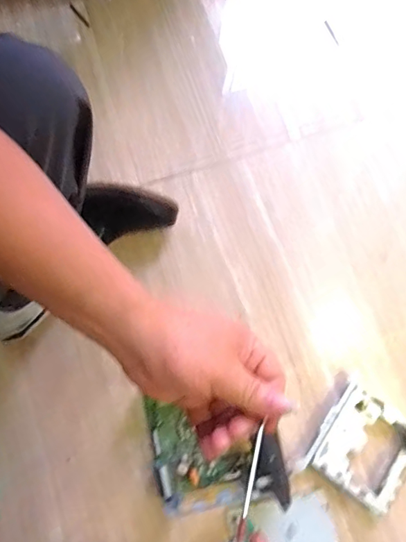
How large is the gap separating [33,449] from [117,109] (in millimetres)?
604

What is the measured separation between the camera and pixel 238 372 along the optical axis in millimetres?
313

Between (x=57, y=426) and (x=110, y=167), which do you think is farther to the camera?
(x=110, y=167)

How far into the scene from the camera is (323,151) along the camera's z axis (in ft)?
2.746

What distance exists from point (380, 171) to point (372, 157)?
3.0 centimetres

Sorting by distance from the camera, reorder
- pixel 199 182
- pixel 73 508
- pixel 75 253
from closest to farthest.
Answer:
1. pixel 75 253
2. pixel 73 508
3. pixel 199 182

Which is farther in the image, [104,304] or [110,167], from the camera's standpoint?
[110,167]

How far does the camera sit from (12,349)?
705 millimetres

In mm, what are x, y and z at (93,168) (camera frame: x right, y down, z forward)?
(-204, -190, 819)

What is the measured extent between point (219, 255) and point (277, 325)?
0.499ft

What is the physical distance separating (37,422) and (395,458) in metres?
0.553

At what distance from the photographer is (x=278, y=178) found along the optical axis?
2.694 feet

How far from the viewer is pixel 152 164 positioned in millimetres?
821

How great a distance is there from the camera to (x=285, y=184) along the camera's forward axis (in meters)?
0.821

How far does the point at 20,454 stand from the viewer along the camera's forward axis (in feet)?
2.307

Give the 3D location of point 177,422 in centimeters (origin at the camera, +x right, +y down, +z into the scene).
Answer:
(-4.2, 23.2, 70.1)

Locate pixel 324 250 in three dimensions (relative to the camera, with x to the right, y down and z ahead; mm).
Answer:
(210, -36, 811)

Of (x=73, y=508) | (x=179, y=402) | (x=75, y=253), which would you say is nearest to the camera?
(x=75, y=253)

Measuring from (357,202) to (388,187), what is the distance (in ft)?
0.207

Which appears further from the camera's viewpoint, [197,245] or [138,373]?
[197,245]

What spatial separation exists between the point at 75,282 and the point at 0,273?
0.060 m

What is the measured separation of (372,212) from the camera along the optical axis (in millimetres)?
826

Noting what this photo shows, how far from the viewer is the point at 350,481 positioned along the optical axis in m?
0.707
